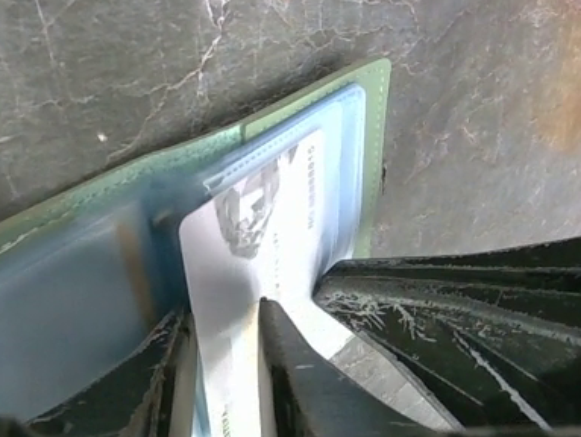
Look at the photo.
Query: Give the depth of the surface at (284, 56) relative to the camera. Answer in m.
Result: 0.15
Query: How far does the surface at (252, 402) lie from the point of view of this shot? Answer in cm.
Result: 17
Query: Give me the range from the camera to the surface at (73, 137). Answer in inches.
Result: 4
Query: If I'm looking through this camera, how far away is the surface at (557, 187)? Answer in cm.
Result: 38
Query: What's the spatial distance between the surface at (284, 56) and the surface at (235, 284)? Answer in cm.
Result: 6
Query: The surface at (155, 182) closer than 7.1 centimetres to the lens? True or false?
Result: False.
